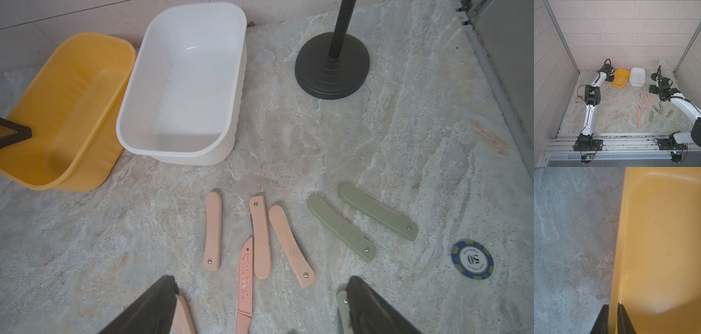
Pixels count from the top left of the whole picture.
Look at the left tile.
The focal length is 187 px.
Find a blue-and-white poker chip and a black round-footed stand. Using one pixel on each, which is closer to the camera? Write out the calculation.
Blue-and-white poker chip: pixel (472, 259), depth ≈ 21.9 cm
Black round-footed stand: pixel (332, 66), depth ≈ 29.9 cm
Depths: 21.9 < 29.9
Closer: blue-and-white poker chip
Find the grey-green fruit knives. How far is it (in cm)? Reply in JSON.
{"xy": [340, 228], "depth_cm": 24.0}
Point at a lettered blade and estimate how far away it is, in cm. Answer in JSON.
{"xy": [245, 280], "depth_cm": 24.5}
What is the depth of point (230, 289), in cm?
24.7
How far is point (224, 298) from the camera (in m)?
0.24
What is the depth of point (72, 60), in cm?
36.7
